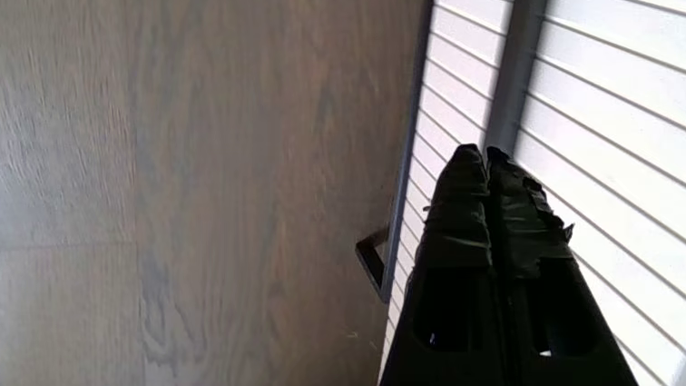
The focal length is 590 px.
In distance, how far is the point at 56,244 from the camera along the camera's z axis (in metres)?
0.58

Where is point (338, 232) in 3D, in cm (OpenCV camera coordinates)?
(-0.3, 4.5, 65.8)

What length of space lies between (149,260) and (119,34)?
0.23m

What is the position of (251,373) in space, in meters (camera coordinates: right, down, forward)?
(-0.108, 0.220, 0.721)

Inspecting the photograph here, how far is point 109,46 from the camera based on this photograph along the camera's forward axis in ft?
1.69

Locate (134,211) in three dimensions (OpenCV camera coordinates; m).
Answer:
(-0.198, 0.018, 0.590)

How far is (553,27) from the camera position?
286mm

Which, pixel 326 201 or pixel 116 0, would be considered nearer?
pixel 116 0

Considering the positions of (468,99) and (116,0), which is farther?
(116,0)

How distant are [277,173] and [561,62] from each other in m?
0.37

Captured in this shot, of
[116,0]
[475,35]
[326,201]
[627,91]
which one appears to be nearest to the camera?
[627,91]

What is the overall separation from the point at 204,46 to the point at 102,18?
0.08m

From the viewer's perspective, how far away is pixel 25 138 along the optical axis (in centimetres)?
53.3

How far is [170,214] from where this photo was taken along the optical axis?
600 mm

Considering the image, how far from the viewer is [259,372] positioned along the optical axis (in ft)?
2.38

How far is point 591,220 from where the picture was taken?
10.48 inches

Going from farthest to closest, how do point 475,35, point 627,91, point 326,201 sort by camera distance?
point 326,201, point 475,35, point 627,91

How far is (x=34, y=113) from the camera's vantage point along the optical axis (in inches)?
20.70

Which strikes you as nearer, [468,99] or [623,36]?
[623,36]

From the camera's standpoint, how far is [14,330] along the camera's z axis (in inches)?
24.00

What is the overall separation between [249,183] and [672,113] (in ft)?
1.48

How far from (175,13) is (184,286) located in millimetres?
283

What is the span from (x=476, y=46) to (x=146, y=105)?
1.027 feet
